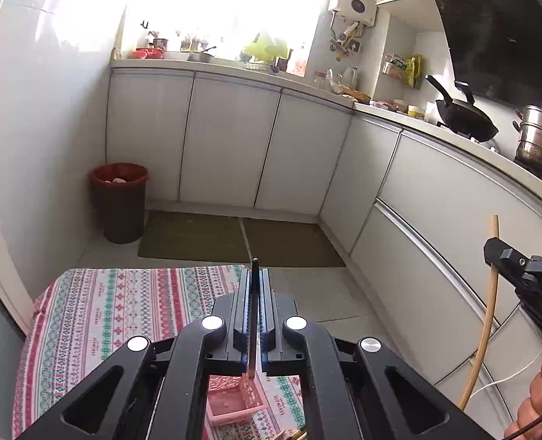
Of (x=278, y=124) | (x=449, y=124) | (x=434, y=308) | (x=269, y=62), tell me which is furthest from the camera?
(x=269, y=62)

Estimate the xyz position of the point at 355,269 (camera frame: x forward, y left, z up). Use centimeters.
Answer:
(107.6, -40.6, -23.7)

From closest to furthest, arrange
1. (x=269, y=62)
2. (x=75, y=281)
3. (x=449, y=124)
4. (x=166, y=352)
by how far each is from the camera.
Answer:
(x=166, y=352), (x=75, y=281), (x=449, y=124), (x=269, y=62)

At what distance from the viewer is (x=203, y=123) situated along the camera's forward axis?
972mm

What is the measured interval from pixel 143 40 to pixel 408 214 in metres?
1.682

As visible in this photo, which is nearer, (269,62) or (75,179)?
(75,179)

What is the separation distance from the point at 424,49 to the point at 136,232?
2.037 m

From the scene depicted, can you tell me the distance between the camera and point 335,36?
50.07 inches

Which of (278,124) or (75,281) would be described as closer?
(75,281)

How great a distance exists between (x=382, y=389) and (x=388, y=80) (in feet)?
5.617

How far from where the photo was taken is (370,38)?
4.029 ft

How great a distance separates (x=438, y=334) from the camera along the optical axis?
1.827 feet

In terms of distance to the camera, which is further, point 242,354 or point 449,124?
point 449,124

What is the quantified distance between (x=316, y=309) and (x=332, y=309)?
7.1 centimetres

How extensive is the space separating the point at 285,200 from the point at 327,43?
1191 millimetres

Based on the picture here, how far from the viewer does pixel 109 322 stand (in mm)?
350

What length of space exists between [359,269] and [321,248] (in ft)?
0.907

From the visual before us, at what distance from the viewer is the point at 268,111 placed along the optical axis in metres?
1.017

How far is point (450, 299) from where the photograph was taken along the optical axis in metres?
0.548

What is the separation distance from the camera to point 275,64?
128.7cm

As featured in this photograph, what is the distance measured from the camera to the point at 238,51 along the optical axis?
4.278 ft

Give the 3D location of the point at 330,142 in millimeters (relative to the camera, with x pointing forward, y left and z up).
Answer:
(1168, -312, 401)

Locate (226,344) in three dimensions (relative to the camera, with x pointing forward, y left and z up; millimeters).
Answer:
(71, 14, -42)
